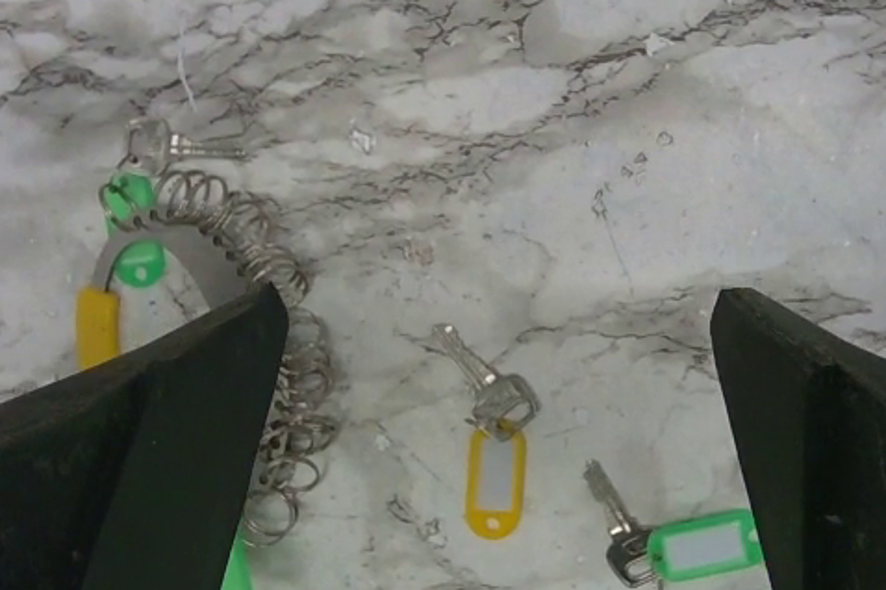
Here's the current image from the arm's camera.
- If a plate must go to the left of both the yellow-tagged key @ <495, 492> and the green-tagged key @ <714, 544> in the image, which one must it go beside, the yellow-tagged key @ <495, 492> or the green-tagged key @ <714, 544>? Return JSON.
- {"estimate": "the yellow-tagged key"}
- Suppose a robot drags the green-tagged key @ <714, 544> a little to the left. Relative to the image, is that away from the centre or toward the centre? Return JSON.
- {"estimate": "toward the centre"}
